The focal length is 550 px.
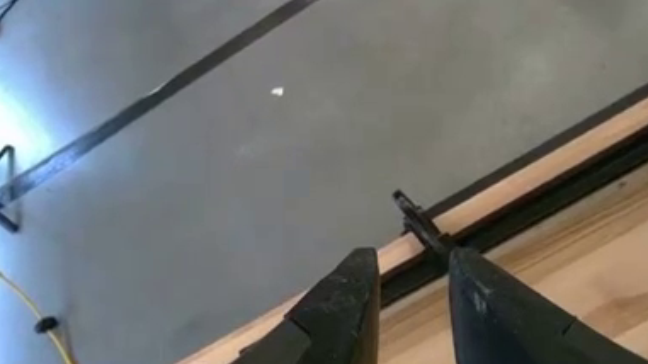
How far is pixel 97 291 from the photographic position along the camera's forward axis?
1791 millimetres

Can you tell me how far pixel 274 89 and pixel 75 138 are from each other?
0.858m

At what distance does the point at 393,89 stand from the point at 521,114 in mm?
380

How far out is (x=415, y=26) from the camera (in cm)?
164.1

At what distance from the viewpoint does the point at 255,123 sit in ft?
5.821

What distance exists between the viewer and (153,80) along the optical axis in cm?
208.1

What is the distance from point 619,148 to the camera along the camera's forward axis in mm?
393

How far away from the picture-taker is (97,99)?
2181mm

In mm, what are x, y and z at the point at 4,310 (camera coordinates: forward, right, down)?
(1948, -1081, 436)

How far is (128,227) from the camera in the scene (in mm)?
1842

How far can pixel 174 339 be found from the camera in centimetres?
159.2

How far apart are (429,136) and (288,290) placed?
560 millimetres

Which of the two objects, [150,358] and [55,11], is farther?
[55,11]

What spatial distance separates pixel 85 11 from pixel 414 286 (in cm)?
245.4

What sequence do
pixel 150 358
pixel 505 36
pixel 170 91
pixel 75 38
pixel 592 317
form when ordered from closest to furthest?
pixel 592 317 < pixel 505 36 < pixel 150 358 < pixel 170 91 < pixel 75 38

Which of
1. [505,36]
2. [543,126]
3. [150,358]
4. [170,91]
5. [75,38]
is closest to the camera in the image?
[543,126]

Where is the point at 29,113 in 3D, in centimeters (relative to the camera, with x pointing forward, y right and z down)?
(234.1, -119.8, -28.2)

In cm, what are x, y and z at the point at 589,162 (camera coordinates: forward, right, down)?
(39.8, 19.9, -1.5)

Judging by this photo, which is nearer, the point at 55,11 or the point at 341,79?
the point at 341,79

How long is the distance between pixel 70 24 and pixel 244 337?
239.7cm

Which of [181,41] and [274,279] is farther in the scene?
[181,41]

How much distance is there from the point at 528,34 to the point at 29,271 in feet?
5.882

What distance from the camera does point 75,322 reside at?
5.849 feet
